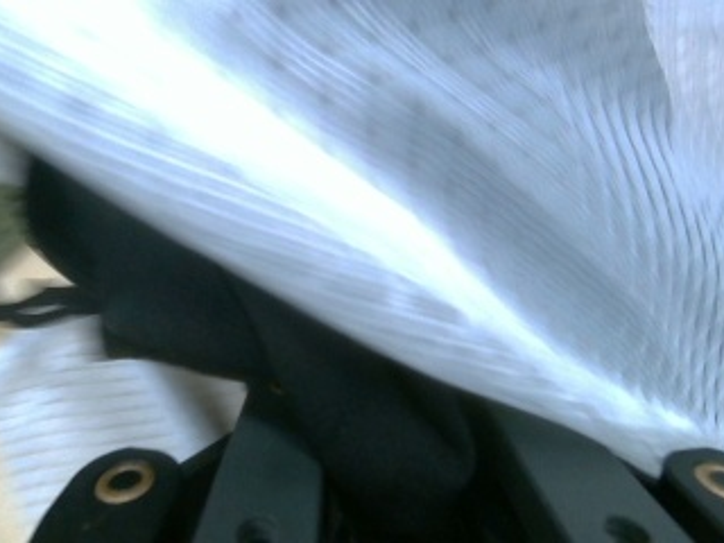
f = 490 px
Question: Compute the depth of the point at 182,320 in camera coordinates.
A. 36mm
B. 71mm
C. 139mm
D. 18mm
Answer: B

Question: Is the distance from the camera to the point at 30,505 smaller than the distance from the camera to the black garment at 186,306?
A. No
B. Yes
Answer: A

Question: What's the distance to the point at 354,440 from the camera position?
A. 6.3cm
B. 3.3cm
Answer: A

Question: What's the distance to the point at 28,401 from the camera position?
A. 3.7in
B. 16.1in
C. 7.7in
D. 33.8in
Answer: C

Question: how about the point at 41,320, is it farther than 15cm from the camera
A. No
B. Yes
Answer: B

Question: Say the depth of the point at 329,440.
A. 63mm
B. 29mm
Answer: A

